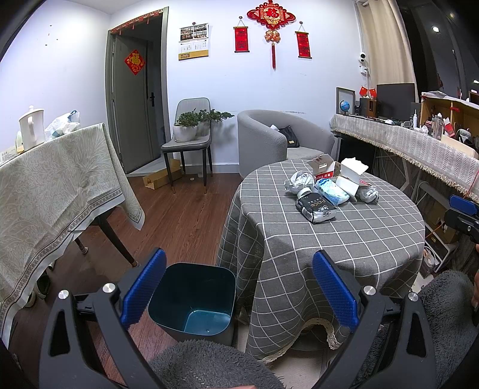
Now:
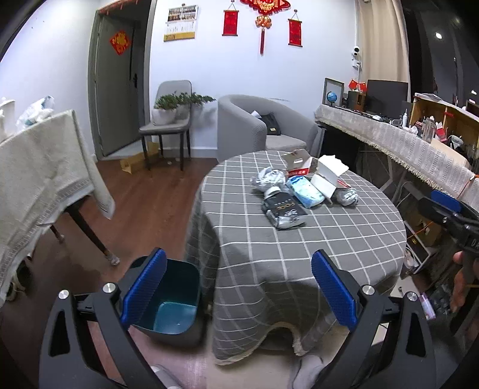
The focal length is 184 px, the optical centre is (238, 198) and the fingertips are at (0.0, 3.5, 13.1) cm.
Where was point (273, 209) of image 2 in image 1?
[307, 207]
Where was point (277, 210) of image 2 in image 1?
[310, 207]
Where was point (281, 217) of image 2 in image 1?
[316, 212]
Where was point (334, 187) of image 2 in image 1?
[357, 186]
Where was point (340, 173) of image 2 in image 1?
[362, 172]
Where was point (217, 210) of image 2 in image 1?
[257, 210]
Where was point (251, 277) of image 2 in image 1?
[293, 265]
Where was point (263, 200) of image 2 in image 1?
[297, 200]
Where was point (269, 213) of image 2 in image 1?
[304, 210]
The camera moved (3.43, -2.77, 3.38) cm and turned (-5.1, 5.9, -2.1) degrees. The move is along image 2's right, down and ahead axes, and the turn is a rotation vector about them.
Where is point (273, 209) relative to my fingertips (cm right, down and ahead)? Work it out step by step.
Match in image 1: (307, 207)
Lens distortion: small
Without the rotation = (307, 207) rotated by (5.1, -5.9, 2.1) degrees = (286, 193)
Shift in y = 193 - 209 = -16 px
Pixels from centre = 193 - 198 = -5 px
Depth = (focal length * move down - pixels from centre * move ahead) / shift = (184 * (-2.77) - (-5) * 3.38) / (-16) = (-509.68 - (-16.9)) / (-16) = -492.78 / (-16) = 30.8 cm
Right of the camera ~ 5.9 cm
Down from the camera ~ 2.0 cm
Offset = (right, down, depth) - fingertips = (5.9, 2.0, 30.8) - (0.0, 3.5, 13.1) = (5.9, -1.5, 17.7) cm
Would the fingertips close on that exact spot? no
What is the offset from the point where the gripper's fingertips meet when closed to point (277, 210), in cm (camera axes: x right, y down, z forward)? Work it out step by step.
Match in image 1: (310, 207)
Lens distortion: small
Without the rotation = (310, 207) rotated by (5.1, -5.9, 2.1) degrees = (289, 193)
Shift in y = 193 - 210 = -17 px
Pixels from centre = 193 - 198 = -5 px
Depth = (focal length * move down - pixels from centre * move ahead) / shift = (184 * (-2.77) - (-5) * 3.38) / (-17) = (-509.68 - (-16.9)) / (-17) = -492.78 / (-17) = 29.0 cm
Right of the camera = (x - centre x) * depth / focal length = (277 - 238) * 29.0 / 184 = 6.1 cm
Down from the camera = (y - centre y) * depth / focal length = (210 - 198) * 29.0 / 184 = 1.9 cm
Offset = (right, down, depth) - fingertips = (6.1, 1.9, 29.0) - (0.0, 3.5, 13.1) = (6.1, -1.6, 15.9) cm
Would the fingertips close on that exact spot? no
